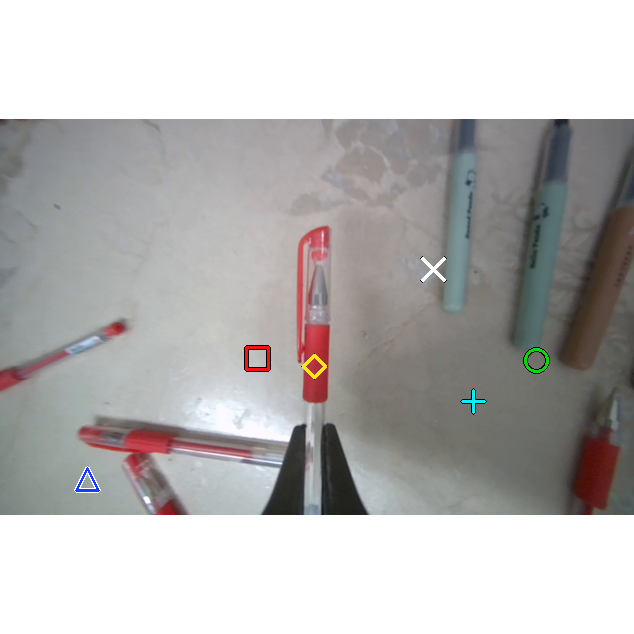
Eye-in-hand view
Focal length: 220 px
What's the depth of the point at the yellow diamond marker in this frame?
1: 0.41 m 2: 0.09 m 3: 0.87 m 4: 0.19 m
2
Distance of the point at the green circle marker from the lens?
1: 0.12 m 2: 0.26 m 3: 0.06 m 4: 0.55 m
1
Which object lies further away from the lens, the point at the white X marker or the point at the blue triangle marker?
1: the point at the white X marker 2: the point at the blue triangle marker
2
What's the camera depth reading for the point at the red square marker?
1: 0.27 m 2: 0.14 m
2
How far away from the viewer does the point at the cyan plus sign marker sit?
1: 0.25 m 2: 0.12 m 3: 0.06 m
2
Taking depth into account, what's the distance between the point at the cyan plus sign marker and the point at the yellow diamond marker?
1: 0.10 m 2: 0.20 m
1
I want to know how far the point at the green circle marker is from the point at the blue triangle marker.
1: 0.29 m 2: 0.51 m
1
